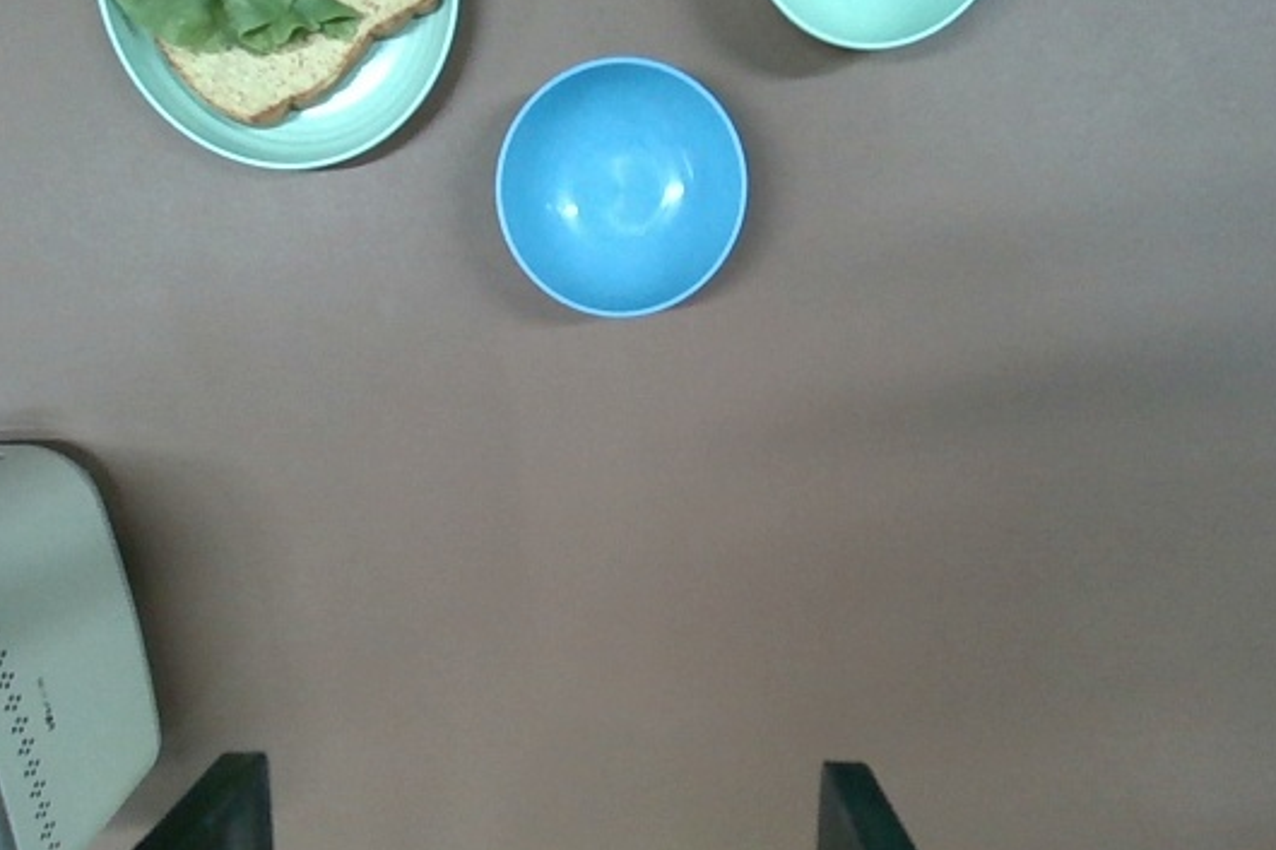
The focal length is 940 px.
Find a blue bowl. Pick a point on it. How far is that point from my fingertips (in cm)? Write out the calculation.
Where the fingertips would meet: pixel (546, 811), depth ≈ 16.4 cm
Blue bowl: pixel (622, 184), depth ≈ 54.8 cm
Forward = object depth - fingertip depth = 54.8 - 16.4 = 38.4 cm
Right of the fingertips ≈ 2.1 cm
Down from the fingertips ≈ -22.3 cm
Distance = √(forward² + right² + down²) = √(38.4² + 2.1² + (-22.3)²) = 44.5 cm
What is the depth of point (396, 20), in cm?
50.8
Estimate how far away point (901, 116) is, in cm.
53.8
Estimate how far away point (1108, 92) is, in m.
0.53
